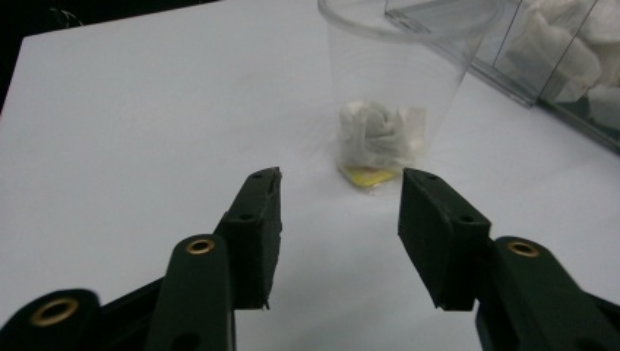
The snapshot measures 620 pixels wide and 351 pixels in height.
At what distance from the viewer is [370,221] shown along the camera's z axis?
0.555ft

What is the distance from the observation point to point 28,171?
199 millimetres

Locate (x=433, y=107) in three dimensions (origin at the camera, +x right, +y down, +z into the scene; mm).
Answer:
(57, -32, 146)

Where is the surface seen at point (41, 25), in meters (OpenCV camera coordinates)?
(-0.886, -0.496, 1.040)

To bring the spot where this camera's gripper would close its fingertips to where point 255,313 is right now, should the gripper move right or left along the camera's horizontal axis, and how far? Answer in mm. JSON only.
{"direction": "left", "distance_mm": 34}

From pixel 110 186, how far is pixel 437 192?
0.612 ft

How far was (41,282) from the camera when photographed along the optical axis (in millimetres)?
150

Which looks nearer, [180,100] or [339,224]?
[339,224]

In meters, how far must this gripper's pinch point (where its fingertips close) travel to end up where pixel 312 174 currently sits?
0.08

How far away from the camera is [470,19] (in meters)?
0.13

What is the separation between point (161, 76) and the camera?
0.27 meters

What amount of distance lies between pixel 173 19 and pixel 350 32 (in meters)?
0.31

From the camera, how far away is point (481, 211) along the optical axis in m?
0.17

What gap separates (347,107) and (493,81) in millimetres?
158

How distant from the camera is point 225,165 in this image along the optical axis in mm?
199

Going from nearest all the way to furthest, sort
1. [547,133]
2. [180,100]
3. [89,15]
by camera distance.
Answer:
[547,133] < [180,100] < [89,15]

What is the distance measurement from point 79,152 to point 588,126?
1.103 feet

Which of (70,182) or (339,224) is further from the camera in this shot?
(70,182)

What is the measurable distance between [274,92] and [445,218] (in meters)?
0.20

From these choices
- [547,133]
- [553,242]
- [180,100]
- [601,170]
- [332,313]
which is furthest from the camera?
[180,100]

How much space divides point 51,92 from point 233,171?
0.622 ft

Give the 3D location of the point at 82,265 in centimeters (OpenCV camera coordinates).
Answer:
(-11.2, 4.4, 15.5)

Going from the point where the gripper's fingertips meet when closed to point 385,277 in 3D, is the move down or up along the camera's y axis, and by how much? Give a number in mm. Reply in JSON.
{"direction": "down", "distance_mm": 40}

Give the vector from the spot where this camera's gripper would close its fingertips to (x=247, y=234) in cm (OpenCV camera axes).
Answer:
(-2.4, 0.6, -4.0)

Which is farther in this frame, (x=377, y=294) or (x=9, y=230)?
(x=9, y=230)

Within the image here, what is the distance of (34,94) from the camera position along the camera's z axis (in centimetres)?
25.8

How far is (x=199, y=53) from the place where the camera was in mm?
298
